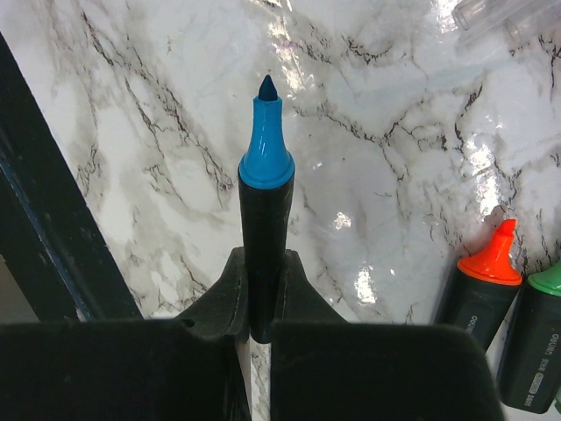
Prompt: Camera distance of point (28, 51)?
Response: 20.8cm

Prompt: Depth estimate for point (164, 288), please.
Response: 24.4cm

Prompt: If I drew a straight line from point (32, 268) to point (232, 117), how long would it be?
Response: 23.0cm

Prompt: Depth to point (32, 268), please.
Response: 28.3cm

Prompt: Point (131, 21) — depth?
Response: 17.9cm

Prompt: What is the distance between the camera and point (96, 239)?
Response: 25.0cm

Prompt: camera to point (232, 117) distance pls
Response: 18.0cm

